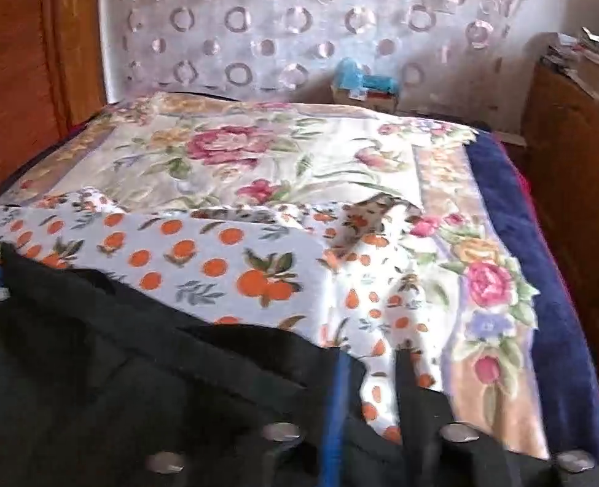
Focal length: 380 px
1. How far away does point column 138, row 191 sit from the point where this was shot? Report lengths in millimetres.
927 mm
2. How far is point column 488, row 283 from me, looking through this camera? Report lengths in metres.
0.664 m
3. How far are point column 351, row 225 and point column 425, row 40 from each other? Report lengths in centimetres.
134.6 cm
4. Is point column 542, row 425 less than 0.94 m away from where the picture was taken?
yes
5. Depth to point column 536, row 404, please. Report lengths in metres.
0.457 m
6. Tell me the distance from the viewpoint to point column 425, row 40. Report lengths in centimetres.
162.0 cm
